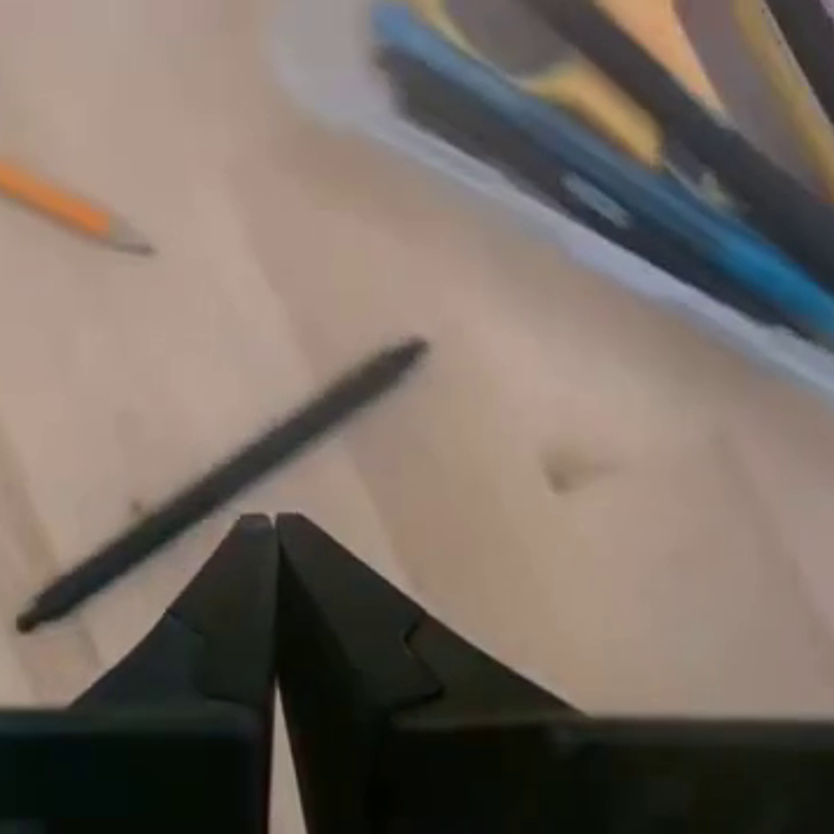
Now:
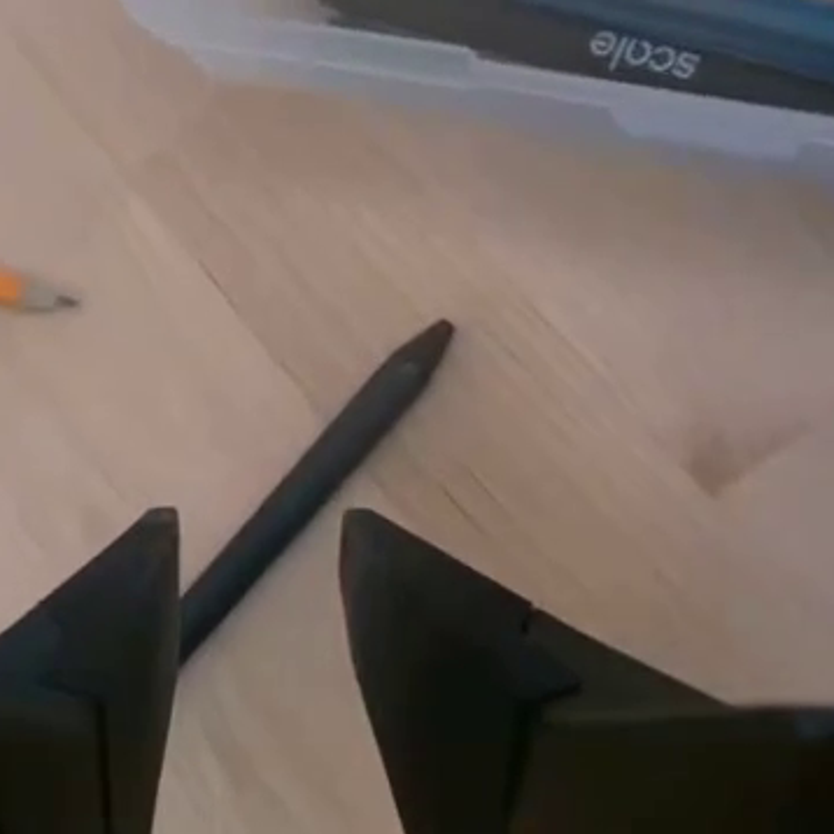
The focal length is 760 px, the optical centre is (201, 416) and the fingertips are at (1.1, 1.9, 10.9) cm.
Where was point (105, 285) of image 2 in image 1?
[181, 244]
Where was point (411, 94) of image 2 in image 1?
[444, 179]
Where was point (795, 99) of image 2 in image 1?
[674, 259]
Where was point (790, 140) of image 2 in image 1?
[664, 291]
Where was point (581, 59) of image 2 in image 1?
[555, 186]
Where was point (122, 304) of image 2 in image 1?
[187, 261]
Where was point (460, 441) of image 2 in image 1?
[408, 422]
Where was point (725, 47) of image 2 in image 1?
[644, 211]
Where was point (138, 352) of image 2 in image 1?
[192, 302]
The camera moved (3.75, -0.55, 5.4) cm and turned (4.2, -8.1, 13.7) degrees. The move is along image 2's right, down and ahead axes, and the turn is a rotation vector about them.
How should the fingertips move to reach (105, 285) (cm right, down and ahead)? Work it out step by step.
Same point in image 1: (181, 244)
Lens distortion: small
With the camera's turn undone = (181, 244) rotated by (-4.2, 8.1, -13.7) degrees = (254, 298)
Shift in x = 254 - 105 = 149 px
Pixels from centre = 254 - 201 = 53 px
Depth = (focal length × move right - pixels from centre × move ahead) / shift = (760 × 3.75 - 53 × 5.4) / 149 = (2850 - 286.2) / 149 = 2563.8 / 149 = 17.2 cm
Right of the camera = (x - centre x) × depth / focal length = (105 - 201) × 17.2 / 760 = -2.2 cm
Down from the camera = (y - centre y) × depth / focal length = (285 - 416) × 17.2 / 760 = -3.0 cm
From the fingertips = (right, down, depth) - fingertips = (-2.2, -3.0, 17.2) - (1.1, 1.9, 10.9) = (-3.3, -4.9, 6.3) cm
Between the fingers? no
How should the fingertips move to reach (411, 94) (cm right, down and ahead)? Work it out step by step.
Same point in image 1: (444, 179)
Lens distortion: small
With the camera's turn undone = (444, 179) rotated by (-4.2, 8.1, -13.7) degrees = (501, 163)
Shift in x = 501 - 411 = 90 px
Pixels from centre = 501 - 201 = 300 px
Depth = (focal length × move right - pixels from centre × move ahead) / shift = (760 × 3.75 - 300 × 5.4) / 90 = (2850 - 1620) / 90 = 1230 / 90 = 13.7 cm
Right of the camera = (x - centre x) × depth / focal length = (411 - 201) × 13.7 / 760 = 3.8 cm
Down from the camera = (y - centre y) × depth / focal length = (94 - 416) × 13.7 / 760 = -5.8 cm
From the fingertips = (right, down, depth) - fingertips = (3.8, -5.8, 13.7) - (1.1, 1.9, 10.9) = (2.7, -7.7, 2.8) cm
Between the fingers? no
